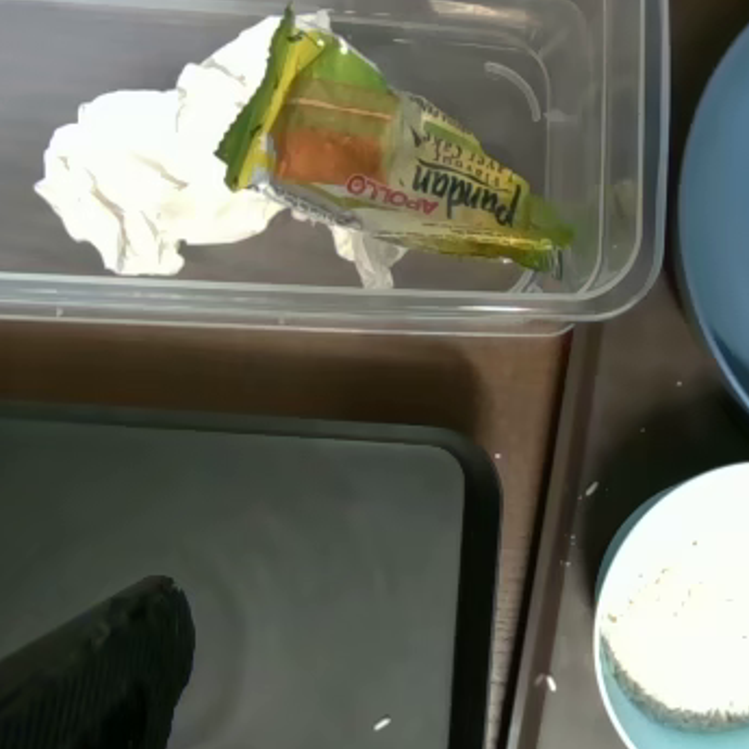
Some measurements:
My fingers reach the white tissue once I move 12 cm left, 2 cm up and 17 cm forward.
